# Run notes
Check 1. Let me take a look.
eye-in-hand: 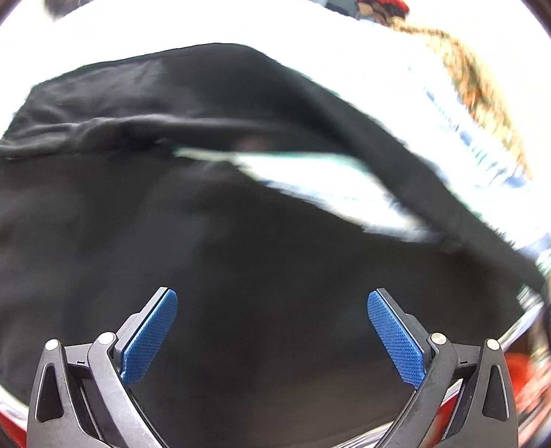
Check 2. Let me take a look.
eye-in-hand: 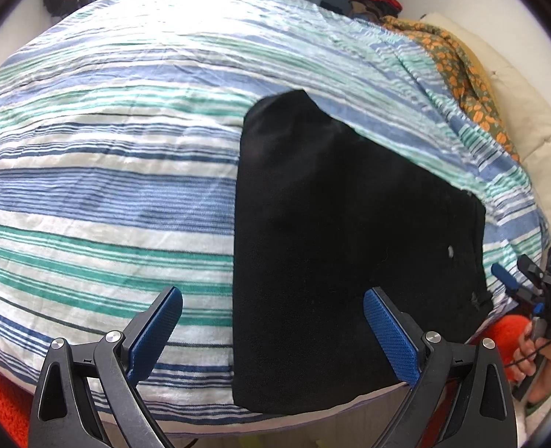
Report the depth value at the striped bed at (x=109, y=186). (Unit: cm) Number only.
14.7
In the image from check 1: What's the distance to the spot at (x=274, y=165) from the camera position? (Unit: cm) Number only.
21.3
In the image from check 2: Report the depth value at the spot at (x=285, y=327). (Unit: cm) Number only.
12.4
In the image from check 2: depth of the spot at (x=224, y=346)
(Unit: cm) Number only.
12.5
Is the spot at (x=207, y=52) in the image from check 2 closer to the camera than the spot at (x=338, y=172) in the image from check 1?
no
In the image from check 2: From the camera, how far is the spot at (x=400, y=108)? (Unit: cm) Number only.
44.2
